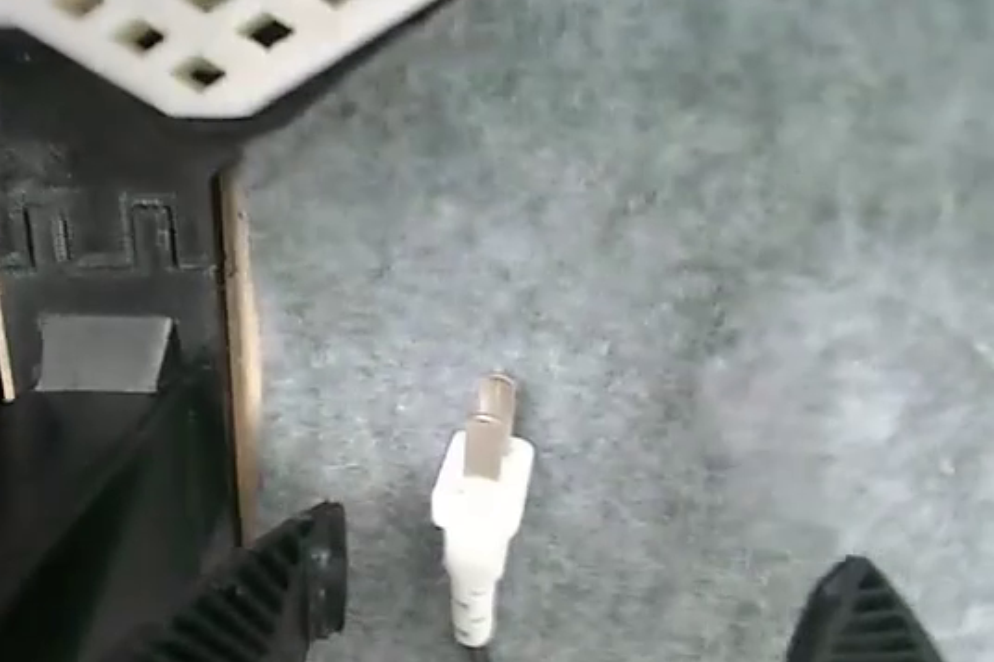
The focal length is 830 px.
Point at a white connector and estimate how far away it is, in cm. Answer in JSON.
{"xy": [481, 492], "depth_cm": 14.4}
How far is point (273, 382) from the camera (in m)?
0.149
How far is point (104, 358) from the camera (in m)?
0.142
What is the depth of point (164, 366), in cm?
14.2
